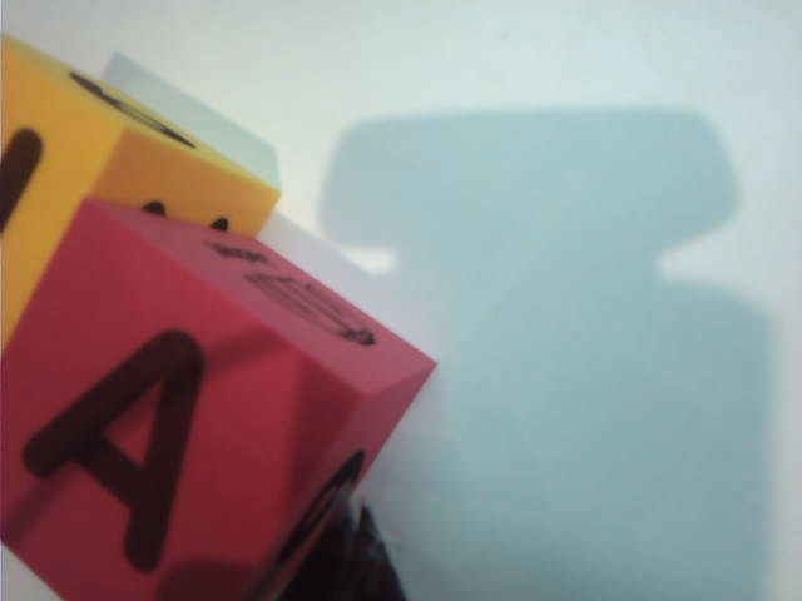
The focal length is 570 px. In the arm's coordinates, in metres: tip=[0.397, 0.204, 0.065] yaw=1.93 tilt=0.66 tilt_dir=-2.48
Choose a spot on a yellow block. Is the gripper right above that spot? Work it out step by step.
Yellow block: pixel (75, 149)
Where the gripper would land: (354, 520)
Offset right in the image ≈ -0.034 m
Offset up in the image ≈ 0.057 m
Image right, in the arm's axes = (cos(yaw), sin(yaw)) = (cos(1.93), sin(1.93)) = (-0.352, 0.936)
Image up, in the arm's axes = (-sin(yaw), cos(yaw)) = (-0.936, -0.352)
Move = offset right × image right + offset up × image up = -0.034 × (-0.352, 0.936) + 0.057 × (-0.936, -0.352) = (-0.041, -0.052) m
Goal = tip + move = (0.397, 0.204) + (-0.041, -0.052) = (0.356, 0.152) m
Length of the move = √((-0.041)² + (-0.052)²) = 0.066 m
Lined up (within 0.02 m)? 0.066 ≥ 0.02, so no
